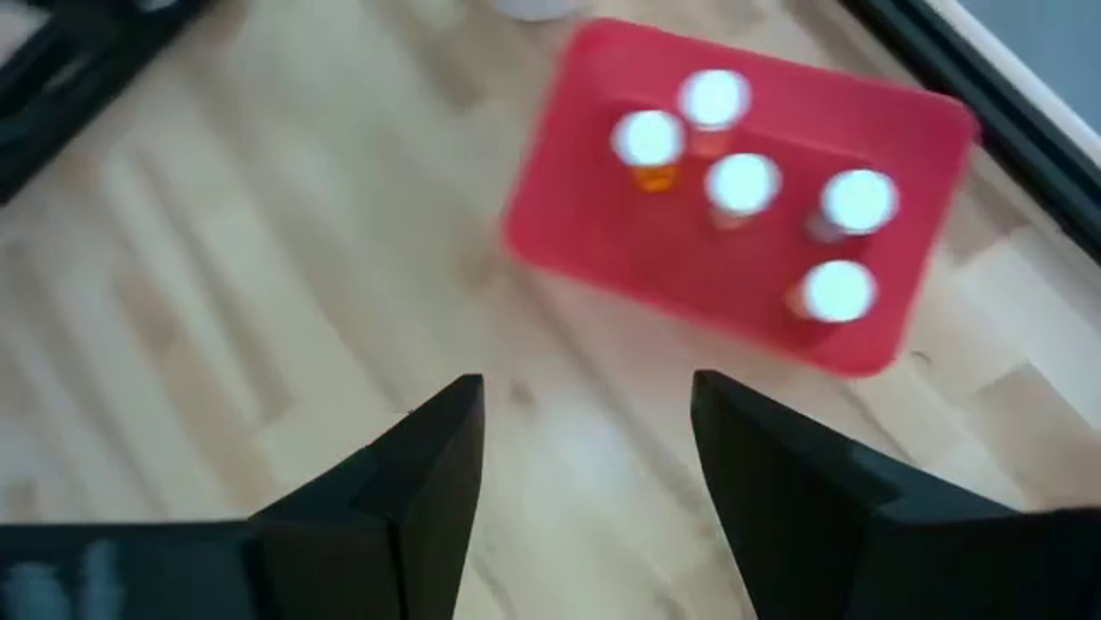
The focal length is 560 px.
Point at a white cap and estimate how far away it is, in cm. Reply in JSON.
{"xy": [857, 195], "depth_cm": 24.1}
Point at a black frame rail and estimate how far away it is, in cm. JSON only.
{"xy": [1057, 173], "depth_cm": 26.6}
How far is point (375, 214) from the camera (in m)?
0.36
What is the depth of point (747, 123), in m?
0.31
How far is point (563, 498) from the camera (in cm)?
32.6
